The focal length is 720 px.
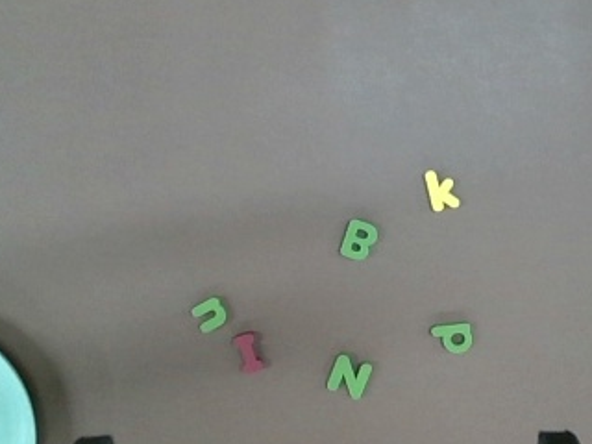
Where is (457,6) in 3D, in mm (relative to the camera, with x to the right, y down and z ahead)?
(129, -172, 552)

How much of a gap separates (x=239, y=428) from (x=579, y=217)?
0.33m

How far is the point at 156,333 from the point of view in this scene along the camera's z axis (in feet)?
1.99

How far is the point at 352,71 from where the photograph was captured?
565 millimetres

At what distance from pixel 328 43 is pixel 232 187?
0.14 meters

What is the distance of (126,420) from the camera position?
0.62 meters

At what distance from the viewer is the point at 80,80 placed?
0.58m

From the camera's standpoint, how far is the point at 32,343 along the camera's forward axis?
24.19 inches

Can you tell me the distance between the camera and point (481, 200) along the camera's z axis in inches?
22.44

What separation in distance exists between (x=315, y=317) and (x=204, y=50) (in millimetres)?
232

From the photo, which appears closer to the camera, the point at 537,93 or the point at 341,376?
the point at 537,93

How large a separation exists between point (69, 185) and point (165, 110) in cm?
9.9

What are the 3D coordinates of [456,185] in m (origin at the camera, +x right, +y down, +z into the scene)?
(0.130, -0.029, 0.570)

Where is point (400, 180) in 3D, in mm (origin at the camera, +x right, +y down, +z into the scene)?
(85, -34, 573)

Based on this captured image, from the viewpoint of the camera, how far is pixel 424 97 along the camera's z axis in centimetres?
56.3

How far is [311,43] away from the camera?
56.5cm

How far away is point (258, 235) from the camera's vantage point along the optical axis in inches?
23.16

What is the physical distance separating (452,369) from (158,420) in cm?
24.7

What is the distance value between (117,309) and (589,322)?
388mm
